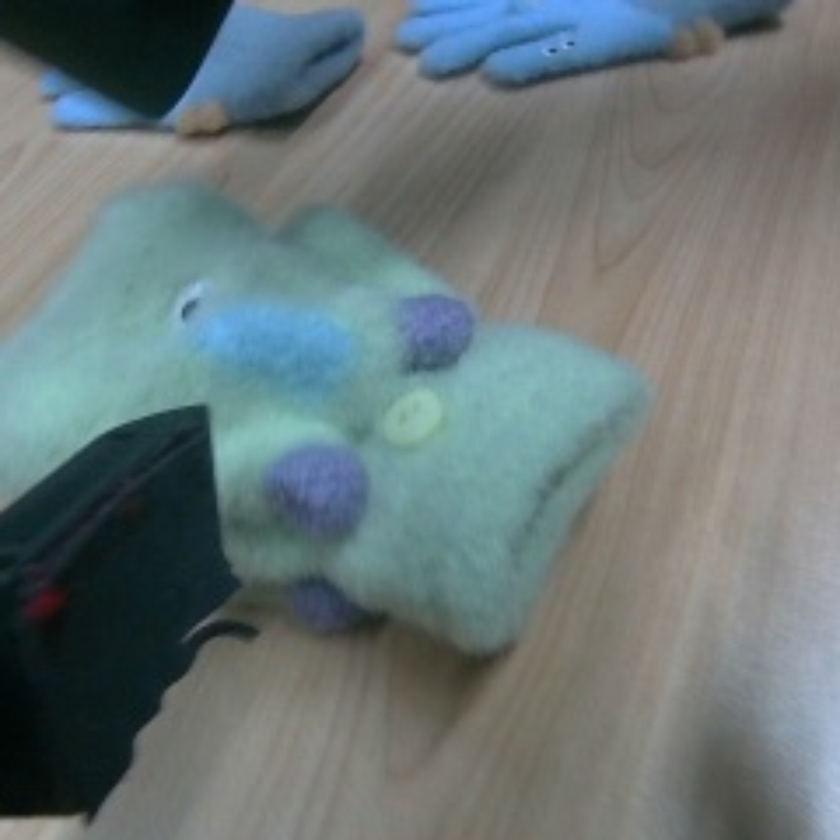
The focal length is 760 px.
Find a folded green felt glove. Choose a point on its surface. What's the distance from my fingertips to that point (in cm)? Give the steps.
Where the fingertips would meet: pixel (541, 471), depth ~ 11.4 cm
Folded green felt glove: pixel (313, 421), depth ~ 12.6 cm
Forward = object depth - fingertip depth = 12.6 - 11.4 = 1.2 cm
Right of the fingertips ~ -3.7 cm
Down from the fingertips ~ -0.7 cm
Total distance = sqrt(forward**2 + right**2 + down**2) = sqrt(1.2**2 + (-3.7)**2 + (-0.7)**2) = 4.0 cm
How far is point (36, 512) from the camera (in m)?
0.07
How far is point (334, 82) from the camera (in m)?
0.27
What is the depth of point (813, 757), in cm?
12.0
